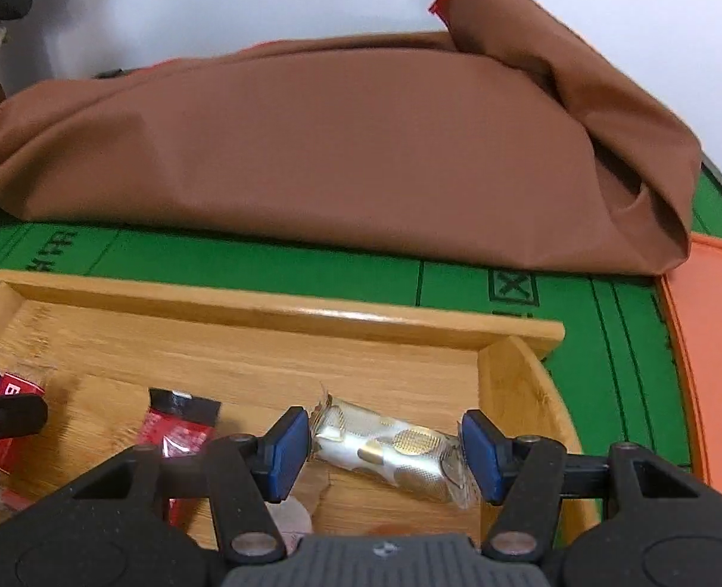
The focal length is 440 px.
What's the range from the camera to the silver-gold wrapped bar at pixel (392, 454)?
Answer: roughly 0.134 m
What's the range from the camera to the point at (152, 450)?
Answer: roughly 0.084 m
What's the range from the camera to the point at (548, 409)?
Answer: roughly 0.165 m
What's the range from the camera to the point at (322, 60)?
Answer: roughly 0.325 m
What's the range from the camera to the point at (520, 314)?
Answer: roughly 0.252 m
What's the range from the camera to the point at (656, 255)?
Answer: roughly 0.261 m
